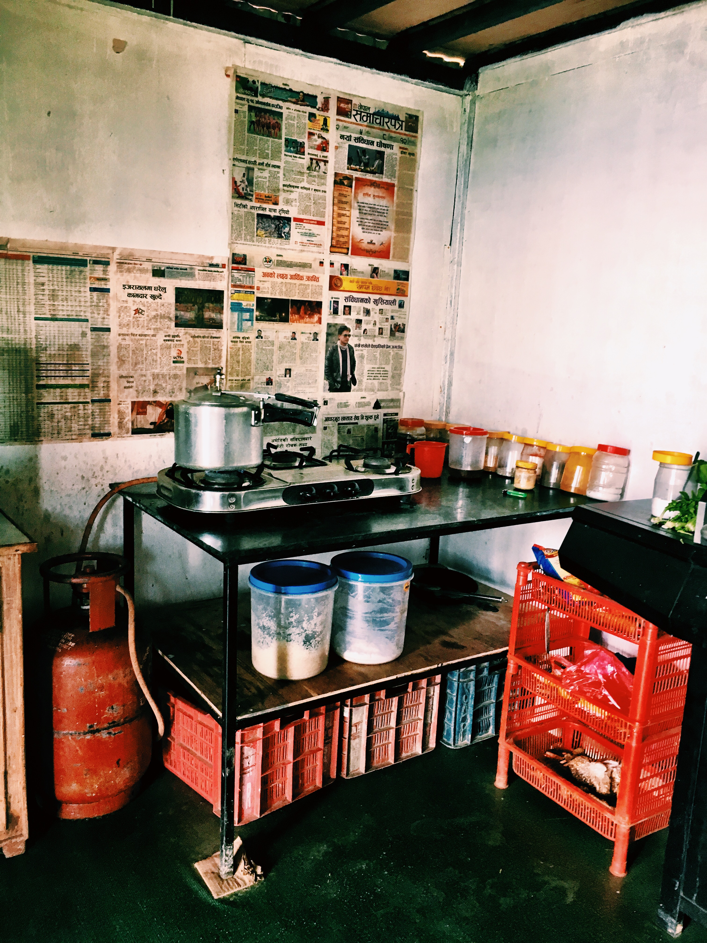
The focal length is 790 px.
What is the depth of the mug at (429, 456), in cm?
258.0
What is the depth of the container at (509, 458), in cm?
266.6
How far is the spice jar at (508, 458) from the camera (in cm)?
266.6
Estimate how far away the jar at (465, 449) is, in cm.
260.4
